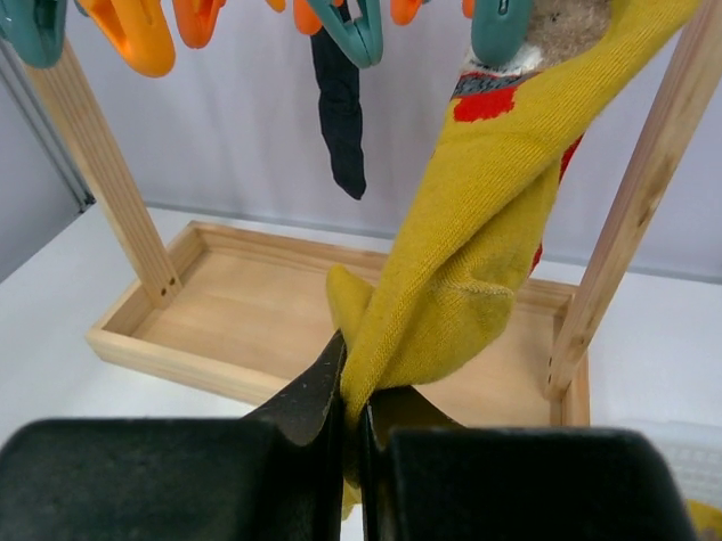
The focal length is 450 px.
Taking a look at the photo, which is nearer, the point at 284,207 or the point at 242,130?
the point at 242,130

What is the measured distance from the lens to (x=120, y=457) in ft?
0.106

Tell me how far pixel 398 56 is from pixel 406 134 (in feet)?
0.342

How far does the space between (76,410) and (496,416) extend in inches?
18.93

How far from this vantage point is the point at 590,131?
21.62 inches

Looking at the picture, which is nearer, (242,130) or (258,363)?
(258,363)

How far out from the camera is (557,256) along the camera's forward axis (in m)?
0.677

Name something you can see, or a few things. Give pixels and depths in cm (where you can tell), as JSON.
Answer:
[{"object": "clip", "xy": [500, 26]}, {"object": "yellow sock", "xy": [478, 248], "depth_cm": 9.3}]

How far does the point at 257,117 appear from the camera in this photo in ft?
2.195

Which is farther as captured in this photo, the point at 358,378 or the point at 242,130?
the point at 242,130

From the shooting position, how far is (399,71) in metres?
0.563

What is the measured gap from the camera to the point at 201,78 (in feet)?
2.130

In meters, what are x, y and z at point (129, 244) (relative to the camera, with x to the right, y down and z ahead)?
(-0.281, -0.032, 0.540)

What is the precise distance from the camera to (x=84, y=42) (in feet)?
2.176

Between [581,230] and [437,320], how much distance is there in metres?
0.634

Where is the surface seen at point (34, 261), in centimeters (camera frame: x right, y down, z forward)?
(-53.4, -1.5, 72.4)

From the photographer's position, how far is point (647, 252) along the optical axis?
0.636 m

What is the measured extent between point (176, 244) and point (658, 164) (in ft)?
1.940
